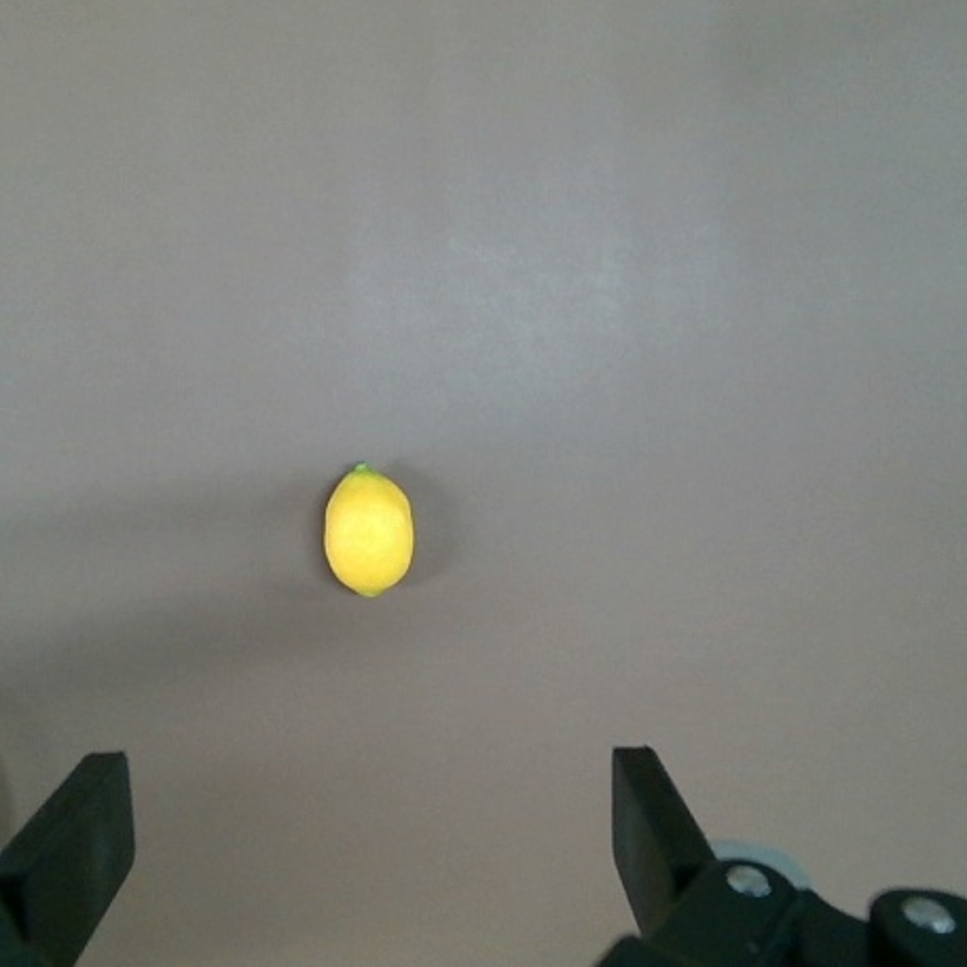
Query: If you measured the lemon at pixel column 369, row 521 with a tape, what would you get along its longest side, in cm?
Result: approx. 8.9 centimetres
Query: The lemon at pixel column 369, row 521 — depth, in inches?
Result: approx. 21.6 inches
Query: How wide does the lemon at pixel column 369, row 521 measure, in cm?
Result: approx. 5.8 centimetres
